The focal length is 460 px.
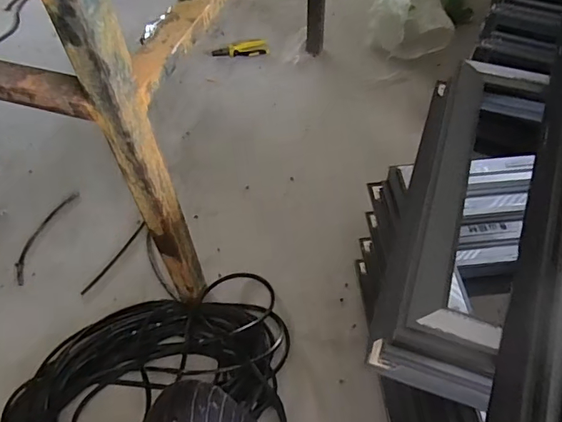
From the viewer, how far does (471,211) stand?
2.477 ft

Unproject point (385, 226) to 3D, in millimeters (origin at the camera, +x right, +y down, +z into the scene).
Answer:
(167, 25, 732)

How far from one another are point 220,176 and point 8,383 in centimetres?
64.3

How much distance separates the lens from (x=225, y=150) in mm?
1231

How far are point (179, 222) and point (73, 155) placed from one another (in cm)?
61.1

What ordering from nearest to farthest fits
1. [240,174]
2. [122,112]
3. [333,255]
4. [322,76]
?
[122,112]
[333,255]
[240,174]
[322,76]

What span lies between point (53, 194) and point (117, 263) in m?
0.28

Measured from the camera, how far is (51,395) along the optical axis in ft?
2.87

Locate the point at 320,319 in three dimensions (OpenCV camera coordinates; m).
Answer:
(0.084, 0.228, 0.973)

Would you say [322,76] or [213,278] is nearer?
[213,278]

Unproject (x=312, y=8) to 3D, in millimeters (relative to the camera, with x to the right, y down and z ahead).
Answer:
(95, -609, 1360)

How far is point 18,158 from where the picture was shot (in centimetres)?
126.8

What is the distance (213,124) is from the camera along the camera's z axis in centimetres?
132.0

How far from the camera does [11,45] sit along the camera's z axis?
1618 mm

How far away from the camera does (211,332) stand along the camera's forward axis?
0.95m

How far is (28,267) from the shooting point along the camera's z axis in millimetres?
1070

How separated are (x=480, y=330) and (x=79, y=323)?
85.1cm

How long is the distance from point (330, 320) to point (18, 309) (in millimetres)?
683

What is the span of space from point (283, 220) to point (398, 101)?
1.674 feet

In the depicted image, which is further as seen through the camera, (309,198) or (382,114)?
(382,114)

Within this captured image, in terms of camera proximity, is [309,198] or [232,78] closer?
[309,198]

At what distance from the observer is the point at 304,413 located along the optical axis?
2.876 ft

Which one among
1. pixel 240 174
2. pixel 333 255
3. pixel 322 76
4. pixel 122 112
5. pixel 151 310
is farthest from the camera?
pixel 322 76
